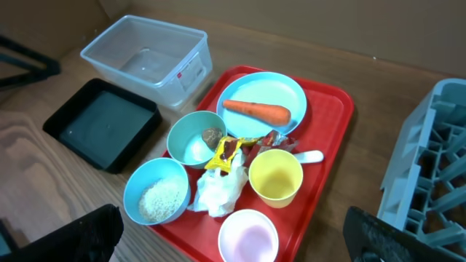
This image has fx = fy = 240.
Counting only the direction the gripper points, the spoon at x=309, y=156 is ahead of the jaw tips by 28.9 centimetres.
From where the picture was taken, the yellow cup at x=275, y=168 is about 38.0 centimetres away.
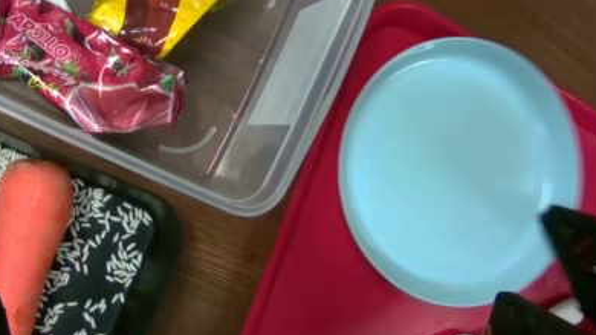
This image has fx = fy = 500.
Counting only the direction the gripper points, the red wrapper at x=116, y=87 is ahead of the jaw tips by 17.6 centimetres.
From where the picture was taken, the light blue bowl at x=459, y=155 is about 37.3 centimetres away.
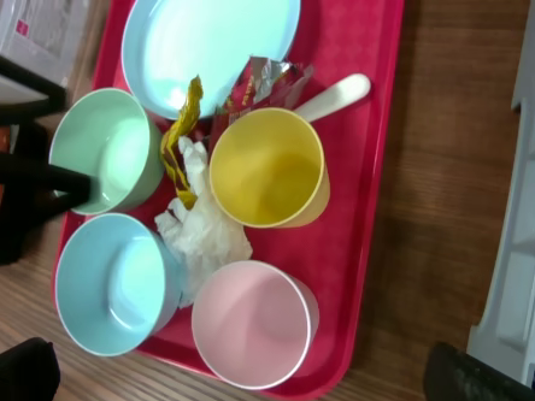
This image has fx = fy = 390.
Counting only the direction the gripper points, the yellow cup at x=269, y=178 is ahead of the jaw tips by 22.6 centimetres.
From where the picture was taken, the pink cup at x=256, y=308 is about 30.8 centimetres away.
